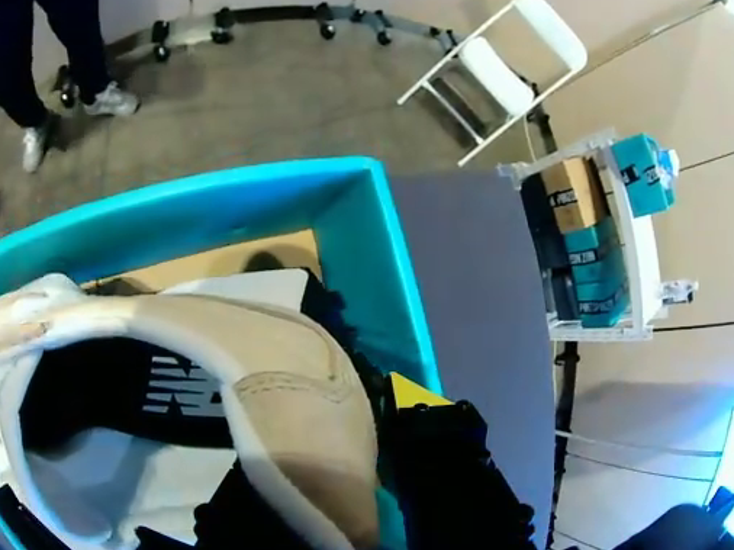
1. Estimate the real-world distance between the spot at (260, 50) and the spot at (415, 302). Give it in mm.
About 1467 mm
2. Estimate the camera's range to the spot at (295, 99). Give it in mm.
About 1093 mm
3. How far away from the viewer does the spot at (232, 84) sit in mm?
About 991 mm
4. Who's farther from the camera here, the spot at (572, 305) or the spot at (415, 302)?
The spot at (572, 305)
